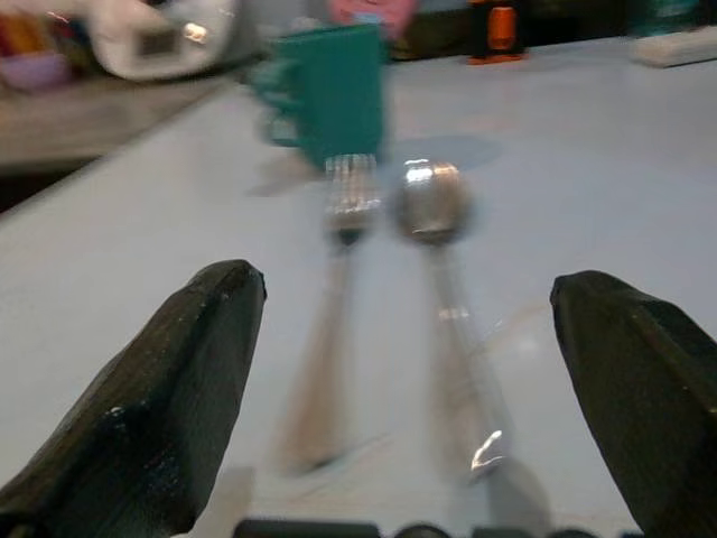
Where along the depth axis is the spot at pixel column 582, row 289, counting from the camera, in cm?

Maybe 9cm.

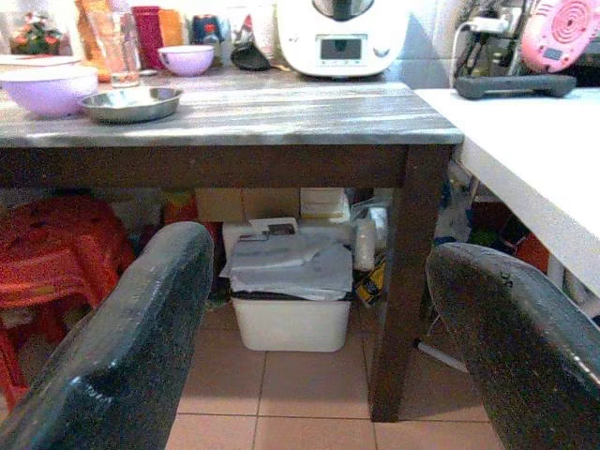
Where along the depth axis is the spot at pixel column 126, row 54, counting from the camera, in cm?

Maybe 76cm.

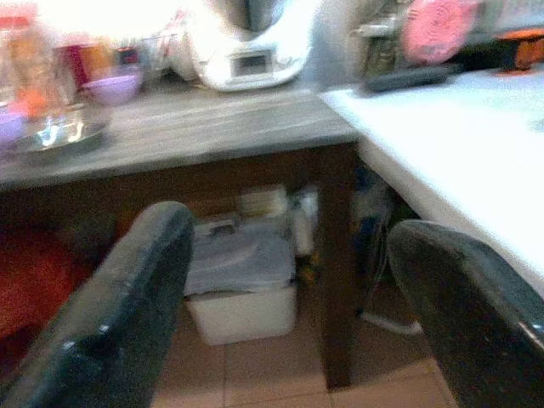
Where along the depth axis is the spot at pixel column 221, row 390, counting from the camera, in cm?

Maybe 94cm.

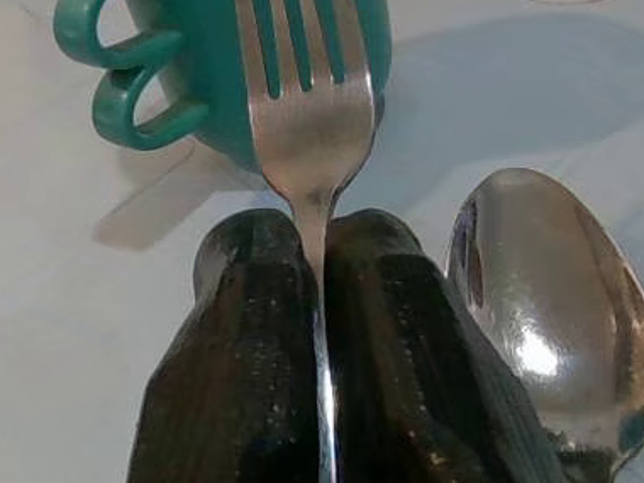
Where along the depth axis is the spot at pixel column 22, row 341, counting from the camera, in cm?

Maybe 19cm.

